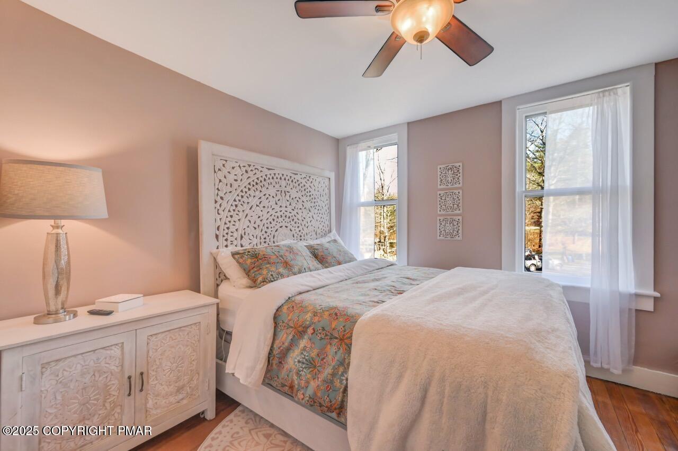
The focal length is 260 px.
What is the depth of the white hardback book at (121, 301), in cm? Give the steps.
Opposite edges: (94, 307), (143, 297)
Real size ≈ 28.0 cm
Apparent size = √((143 − 94)² + (307 − 297)²) = 50 px
Distance = focal length × real size / apparent size = 260 × 28.0 / 50 = 145.6 cm
